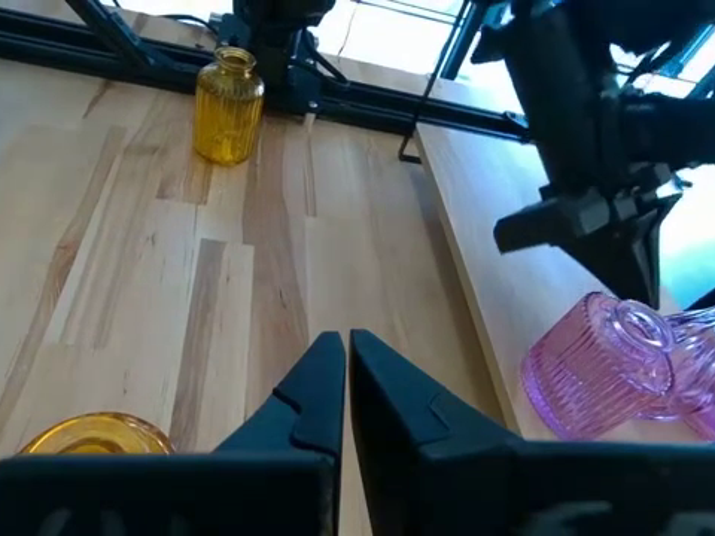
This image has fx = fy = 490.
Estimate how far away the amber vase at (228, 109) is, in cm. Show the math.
Actual size ≈ 10.3 cm
Edges: (224, 164), (233, 48)
Apparent size = √((233 - 224)² + (164 - 48)²) = 116 px
Depth = focal length · actual size / apparent size = 490 · 10.3 / 116 = 43.5 cm
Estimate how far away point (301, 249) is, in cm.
41.5
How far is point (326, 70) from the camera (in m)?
0.585
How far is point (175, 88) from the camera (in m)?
0.535
